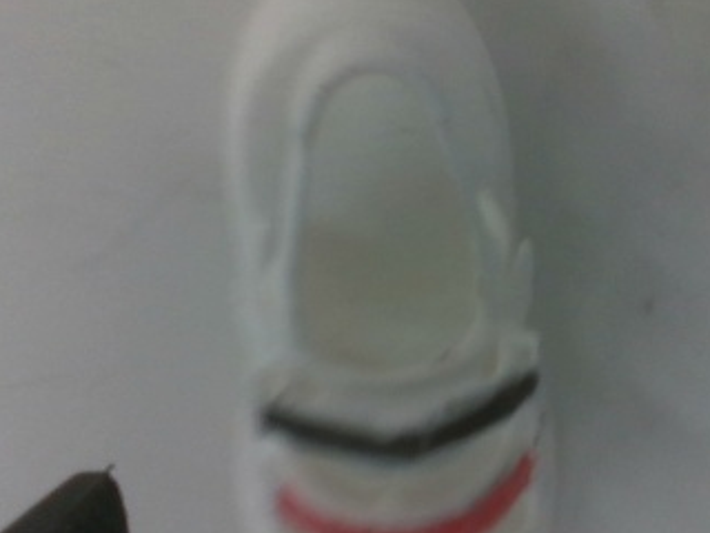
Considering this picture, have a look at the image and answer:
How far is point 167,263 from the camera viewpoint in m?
0.173

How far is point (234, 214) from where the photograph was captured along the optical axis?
6.72 inches

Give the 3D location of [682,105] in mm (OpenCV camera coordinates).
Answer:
(56, -28, 171)

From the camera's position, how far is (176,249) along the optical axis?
0.565 feet

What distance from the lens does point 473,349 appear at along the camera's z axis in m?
0.166

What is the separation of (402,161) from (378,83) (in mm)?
13

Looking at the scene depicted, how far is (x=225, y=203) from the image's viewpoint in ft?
0.561

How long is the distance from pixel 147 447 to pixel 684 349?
9.8cm

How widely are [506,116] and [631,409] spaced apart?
0.194ft

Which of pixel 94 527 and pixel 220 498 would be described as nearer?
pixel 94 527

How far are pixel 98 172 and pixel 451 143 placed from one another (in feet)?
0.192

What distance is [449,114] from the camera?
0.165m

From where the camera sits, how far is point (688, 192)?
174 millimetres

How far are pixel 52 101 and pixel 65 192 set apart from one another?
0.58 inches

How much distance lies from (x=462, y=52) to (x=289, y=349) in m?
0.056

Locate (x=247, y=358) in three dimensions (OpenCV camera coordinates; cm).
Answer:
(-1.9, 1.6, 17.6)

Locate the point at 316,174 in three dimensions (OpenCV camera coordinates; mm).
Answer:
(-6, -15, 168)

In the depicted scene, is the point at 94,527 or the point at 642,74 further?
the point at 642,74

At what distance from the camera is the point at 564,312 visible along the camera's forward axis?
0.178m

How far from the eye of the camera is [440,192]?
169mm
